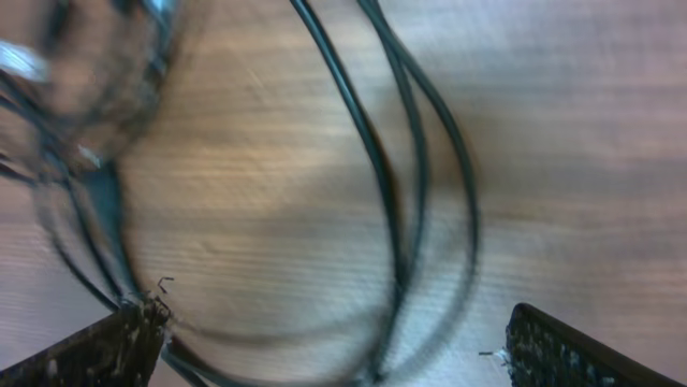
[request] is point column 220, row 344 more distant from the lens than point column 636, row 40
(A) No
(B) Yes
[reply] (B) Yes
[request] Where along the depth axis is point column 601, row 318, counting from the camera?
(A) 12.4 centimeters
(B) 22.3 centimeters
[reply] (A) 12.4 centimeters
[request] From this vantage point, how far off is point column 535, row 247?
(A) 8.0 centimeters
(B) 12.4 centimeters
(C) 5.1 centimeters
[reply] (B) 12.4 centimeters
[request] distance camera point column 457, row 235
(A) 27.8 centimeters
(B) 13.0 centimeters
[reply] (B) 13.0 centimeters
